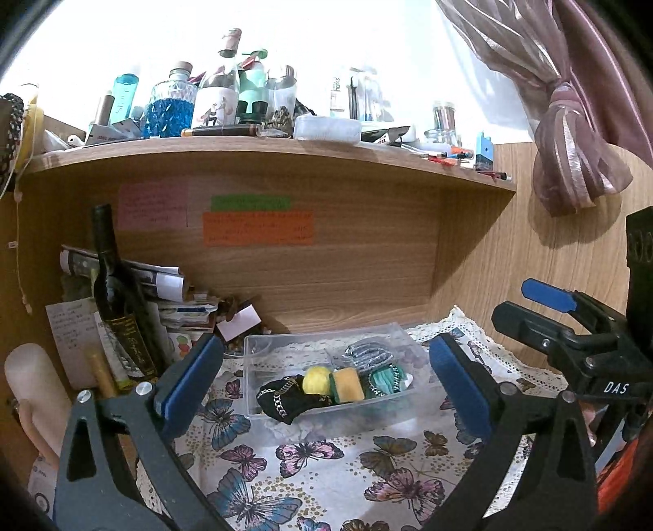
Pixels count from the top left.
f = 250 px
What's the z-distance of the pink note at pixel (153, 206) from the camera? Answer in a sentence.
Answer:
The depth of the pink note at pixel (153, 206) is 0.360 m.
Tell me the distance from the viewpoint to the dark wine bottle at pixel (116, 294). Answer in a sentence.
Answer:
The distance between the lens and the dark wine bottle at pixel (116, 294) is 0.217 m.
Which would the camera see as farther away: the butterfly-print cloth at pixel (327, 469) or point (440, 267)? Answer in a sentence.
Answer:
Given the butterfly-print cloth at pixel (327, 469) and point (440, 267), the farther one from the lens is point (440, 267).
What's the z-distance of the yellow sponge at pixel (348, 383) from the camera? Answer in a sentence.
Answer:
The estimated depth of the yellow sponge at pixel (348, 383) from the camera is 0.249 m.
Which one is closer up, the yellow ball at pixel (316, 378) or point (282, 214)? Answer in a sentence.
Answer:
In the depth comparison of the yellow ball at pixel (316, 378) and point (282, 214), the closer one is the yellow ball at pixel (316, 378).
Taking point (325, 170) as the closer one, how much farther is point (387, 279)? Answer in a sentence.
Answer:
Compared with point (325, 170), point (387, 279) is farther from the lens by 0.200 m.
